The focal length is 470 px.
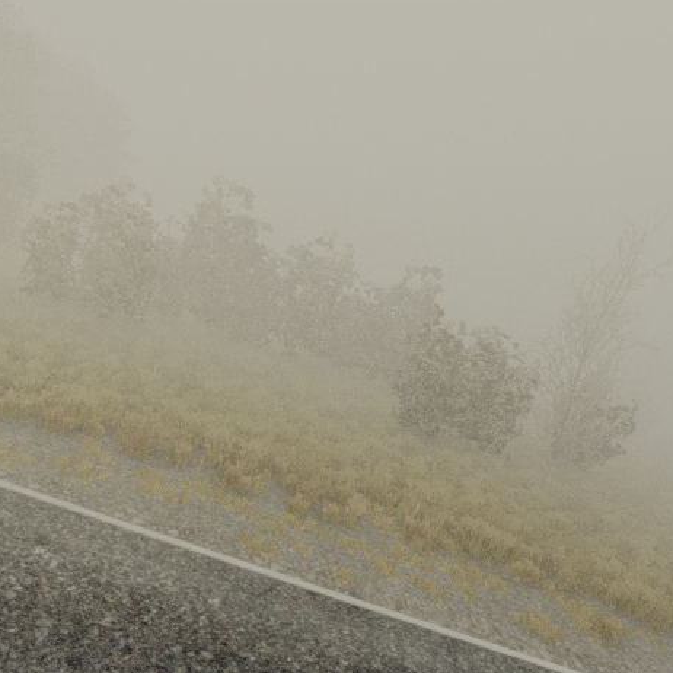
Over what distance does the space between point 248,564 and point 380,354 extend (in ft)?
64.1

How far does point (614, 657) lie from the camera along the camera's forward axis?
25.4ft

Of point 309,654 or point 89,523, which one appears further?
point 89,523

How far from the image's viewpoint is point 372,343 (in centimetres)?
2429

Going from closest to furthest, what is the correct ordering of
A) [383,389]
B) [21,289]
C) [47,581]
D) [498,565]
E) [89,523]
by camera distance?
[47,581] → [89,523] → [498,565] → [21,289] → [383,389]

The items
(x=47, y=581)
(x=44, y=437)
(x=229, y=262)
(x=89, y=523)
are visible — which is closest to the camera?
(x=47, y=581)

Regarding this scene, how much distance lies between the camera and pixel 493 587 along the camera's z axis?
843cm

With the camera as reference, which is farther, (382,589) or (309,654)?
(382,589)

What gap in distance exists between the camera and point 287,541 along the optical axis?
24.2ft

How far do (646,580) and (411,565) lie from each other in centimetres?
629

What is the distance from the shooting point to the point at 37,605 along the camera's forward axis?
4298mm

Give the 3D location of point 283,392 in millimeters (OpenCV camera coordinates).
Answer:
(-1902, 1900, 16594)

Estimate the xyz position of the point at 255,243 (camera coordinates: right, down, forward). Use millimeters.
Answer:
(-4189, -4831, 23478)

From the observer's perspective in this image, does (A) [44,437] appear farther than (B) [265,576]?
Yes

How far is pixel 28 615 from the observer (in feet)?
13.6

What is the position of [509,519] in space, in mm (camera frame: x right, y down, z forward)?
(4056, 4255, 11674)

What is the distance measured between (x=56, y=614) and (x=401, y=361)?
21.6 meters

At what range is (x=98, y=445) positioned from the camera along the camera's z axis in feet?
26.9

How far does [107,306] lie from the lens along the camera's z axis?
17224 millimetres

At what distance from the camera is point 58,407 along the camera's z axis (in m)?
8.17

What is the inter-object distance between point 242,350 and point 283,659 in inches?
721

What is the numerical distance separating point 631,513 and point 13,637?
19046mm
